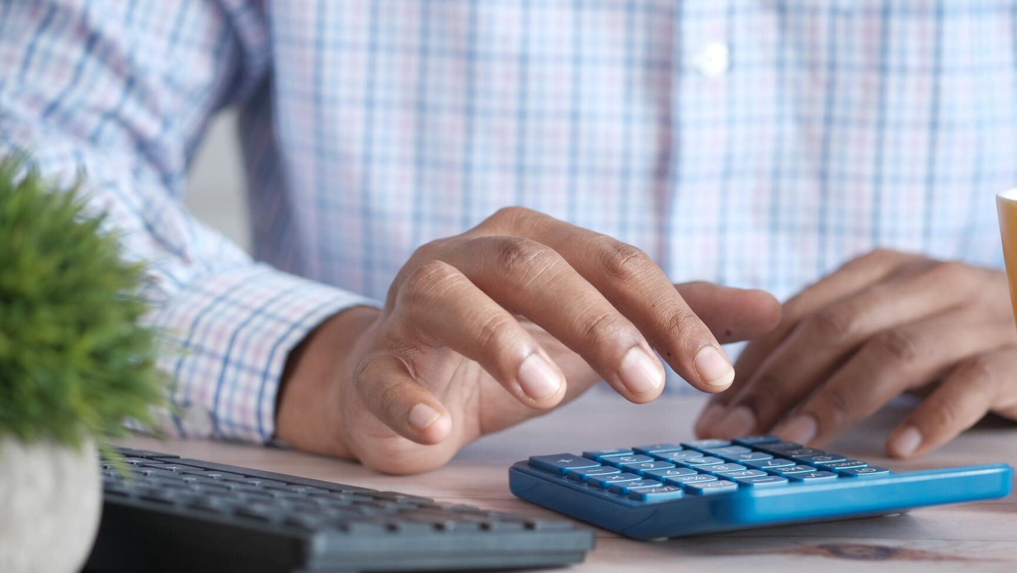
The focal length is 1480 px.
What is the true length of the blue calculator at 736,488, not its size in pixels in cm?
around 15.0 cm
At what distance from the camera does the blue calculator at 736,488 appear in cm?
around 43.5 cm
